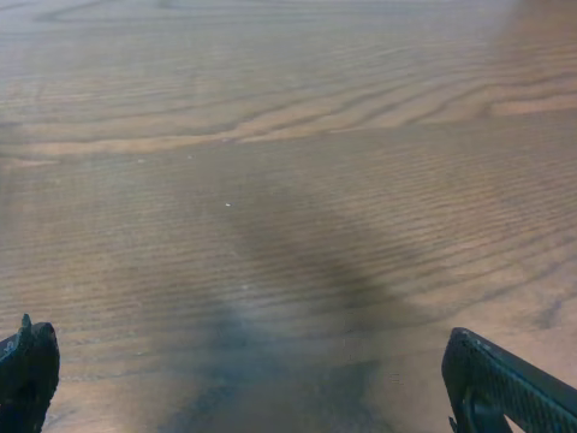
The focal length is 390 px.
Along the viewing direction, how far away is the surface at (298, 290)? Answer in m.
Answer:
Roughly 0.234 m from the viewpoint.
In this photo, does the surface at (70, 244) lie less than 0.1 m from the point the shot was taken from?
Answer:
no
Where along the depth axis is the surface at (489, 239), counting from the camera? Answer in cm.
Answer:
That's 26.9 cm.
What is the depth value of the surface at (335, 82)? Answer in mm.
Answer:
Its depth is about 369 mm.
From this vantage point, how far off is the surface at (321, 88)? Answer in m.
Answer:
It's about 0.361 m away.
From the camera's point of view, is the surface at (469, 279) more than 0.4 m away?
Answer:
no
